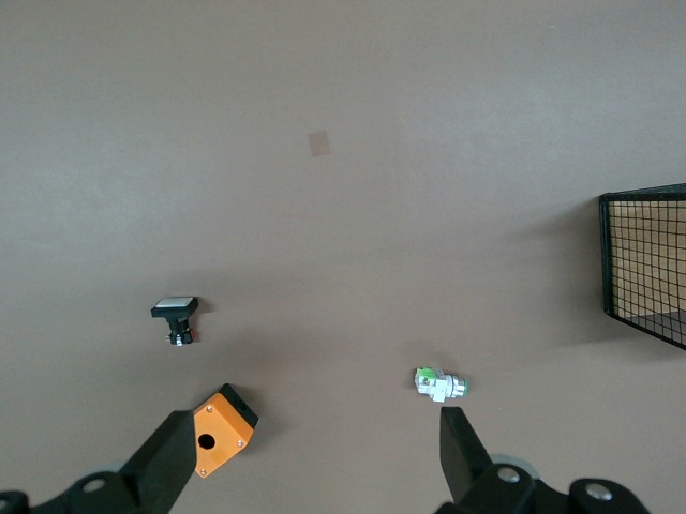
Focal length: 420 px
The gripper's remaining advance to be level with the orange box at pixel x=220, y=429 is 0.33 m.
The gripper's remaining advance to be level with the green-capped switch is 0.36 m.
The gripper's remaining advance to be level with the white cap is 0.38 m.
